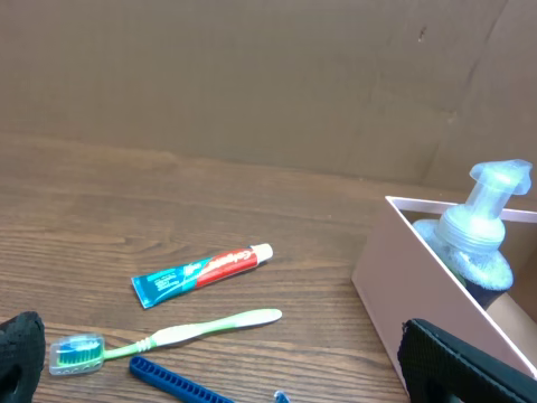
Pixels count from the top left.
How deep is the green toothbrush at (78, 353) relative to the fingertips, in the gripper's pointing direction in centimeters? Spell it out.
eleven centimetres
is the gripper right of the green toothbrush at (78, 353)
Answer yes or no.
yes
how far from the toothpaste tube at (172, 281) are the gripper tips right now
Answer in centimeters. Spell it out.
twenty-five centimetres
How far is the soap pump bottle at (463, 236) from my fingertips in centimeters? Spell it out.
twenty-five centimetres
Which vertical adjustment, up or down in the camera picture, aims the jaws straight at the green toothbrush at (78, 353)?
down
